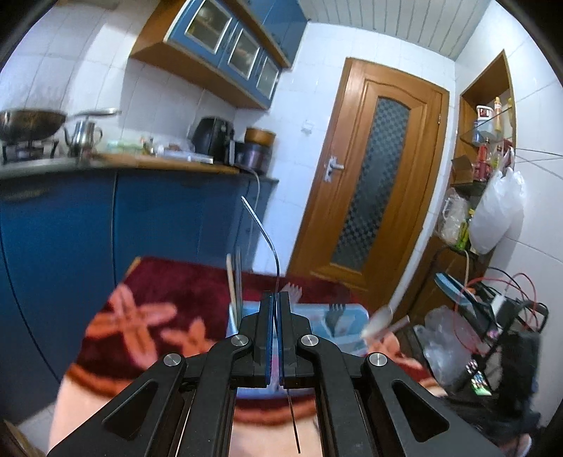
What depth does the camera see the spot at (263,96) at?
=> ~133.0 centimeters
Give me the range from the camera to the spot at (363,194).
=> ~137.4 centimeters
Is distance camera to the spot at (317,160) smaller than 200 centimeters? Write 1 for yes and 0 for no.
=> 1
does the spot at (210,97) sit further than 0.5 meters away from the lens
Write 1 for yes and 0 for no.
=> 1
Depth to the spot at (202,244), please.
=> ~103.1 centimeters
